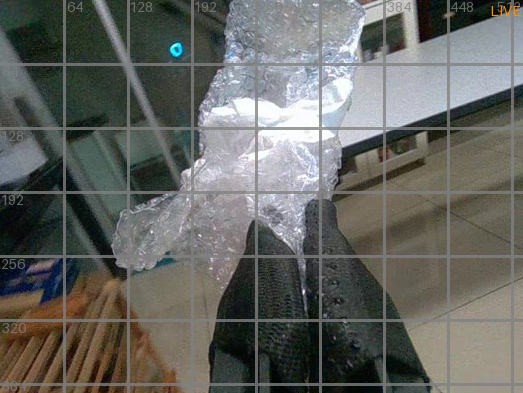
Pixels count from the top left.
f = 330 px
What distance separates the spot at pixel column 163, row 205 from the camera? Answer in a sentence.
The depth is 13 centimetres.

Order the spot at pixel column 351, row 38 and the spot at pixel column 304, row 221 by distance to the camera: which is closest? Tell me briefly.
Looks like the spot at pixel column 304, row 221.

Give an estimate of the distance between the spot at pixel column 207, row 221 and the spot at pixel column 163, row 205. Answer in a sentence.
I get 2 centimetres.

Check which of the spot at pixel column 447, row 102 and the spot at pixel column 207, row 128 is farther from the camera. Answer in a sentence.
I'd go with the spot at pixel column 447, row 102.

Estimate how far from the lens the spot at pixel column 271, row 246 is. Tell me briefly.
7 centimetres or so.

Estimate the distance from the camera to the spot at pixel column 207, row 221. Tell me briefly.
About 12 centimetres.

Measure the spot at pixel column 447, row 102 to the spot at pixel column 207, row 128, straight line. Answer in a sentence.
My estimate is 59 centimetres.

